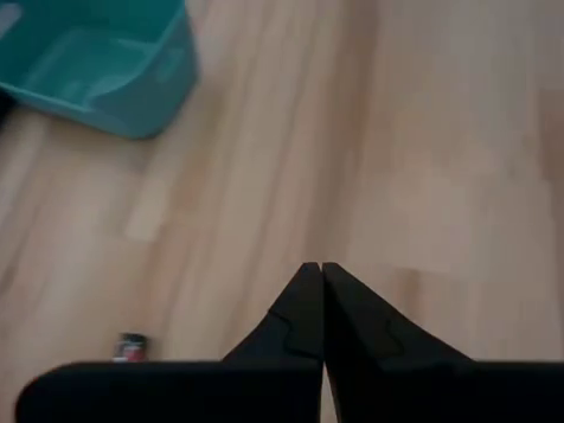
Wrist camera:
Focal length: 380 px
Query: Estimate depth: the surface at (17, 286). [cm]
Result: About 23.5 cm
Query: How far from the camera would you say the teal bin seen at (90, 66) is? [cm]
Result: About 30.3 cm
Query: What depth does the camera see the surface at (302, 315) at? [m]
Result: About 0.072 m
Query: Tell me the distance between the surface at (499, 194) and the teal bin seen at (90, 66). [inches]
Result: About 12.2 in
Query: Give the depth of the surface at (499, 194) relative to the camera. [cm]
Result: About 22.5 cm
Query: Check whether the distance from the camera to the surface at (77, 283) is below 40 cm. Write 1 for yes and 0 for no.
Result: 1
